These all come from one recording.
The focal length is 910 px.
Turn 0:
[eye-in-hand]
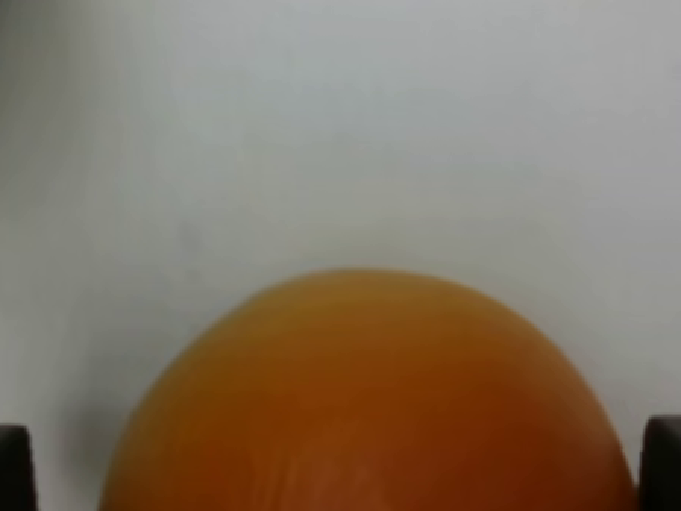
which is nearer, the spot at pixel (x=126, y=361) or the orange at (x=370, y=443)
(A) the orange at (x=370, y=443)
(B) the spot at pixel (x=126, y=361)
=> A
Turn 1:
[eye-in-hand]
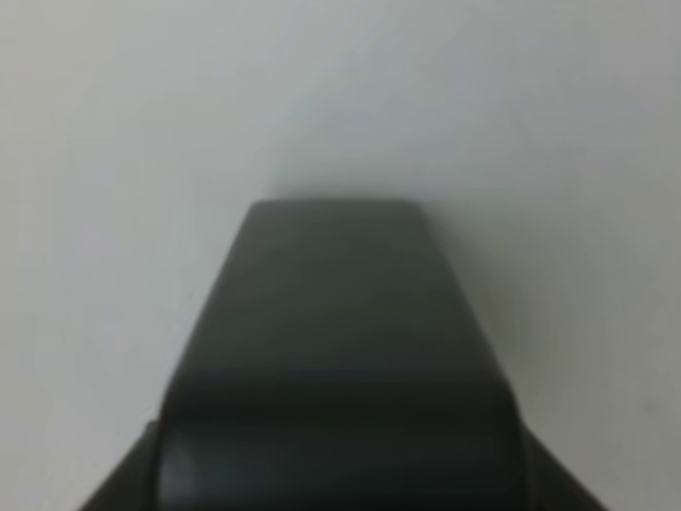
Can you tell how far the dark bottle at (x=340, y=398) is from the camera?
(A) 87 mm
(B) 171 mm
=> A
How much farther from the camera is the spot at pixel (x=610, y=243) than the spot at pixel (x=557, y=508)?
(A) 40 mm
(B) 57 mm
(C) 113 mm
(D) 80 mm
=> D
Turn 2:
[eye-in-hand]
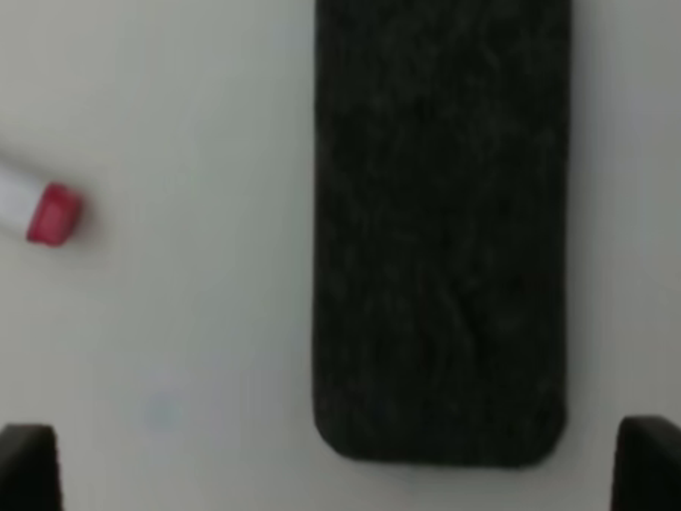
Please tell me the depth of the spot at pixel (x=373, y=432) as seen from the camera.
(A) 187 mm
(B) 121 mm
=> A
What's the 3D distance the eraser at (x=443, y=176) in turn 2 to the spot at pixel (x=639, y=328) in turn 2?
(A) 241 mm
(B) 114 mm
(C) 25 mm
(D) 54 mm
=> D
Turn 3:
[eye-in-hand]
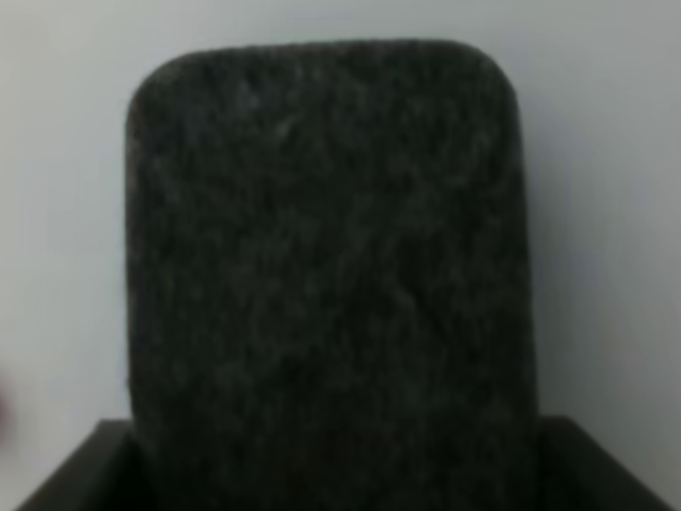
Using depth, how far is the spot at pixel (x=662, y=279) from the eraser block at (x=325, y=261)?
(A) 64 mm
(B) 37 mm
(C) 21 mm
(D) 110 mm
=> A
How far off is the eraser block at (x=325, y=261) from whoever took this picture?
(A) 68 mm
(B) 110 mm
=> B
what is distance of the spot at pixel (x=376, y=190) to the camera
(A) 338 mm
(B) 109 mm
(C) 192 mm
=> B
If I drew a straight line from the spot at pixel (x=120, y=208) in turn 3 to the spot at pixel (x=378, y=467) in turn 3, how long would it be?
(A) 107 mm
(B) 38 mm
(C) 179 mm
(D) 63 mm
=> D
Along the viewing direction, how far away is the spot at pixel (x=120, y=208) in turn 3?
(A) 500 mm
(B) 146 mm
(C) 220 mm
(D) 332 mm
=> B
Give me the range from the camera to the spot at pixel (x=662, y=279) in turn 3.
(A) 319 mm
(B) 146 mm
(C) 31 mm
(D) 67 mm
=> B
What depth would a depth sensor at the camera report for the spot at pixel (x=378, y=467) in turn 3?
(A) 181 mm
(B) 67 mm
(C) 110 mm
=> C
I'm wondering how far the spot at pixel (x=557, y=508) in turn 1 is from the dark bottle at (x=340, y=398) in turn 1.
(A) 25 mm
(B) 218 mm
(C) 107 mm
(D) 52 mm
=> A
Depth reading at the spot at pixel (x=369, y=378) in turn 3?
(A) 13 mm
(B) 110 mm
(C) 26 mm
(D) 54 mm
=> B
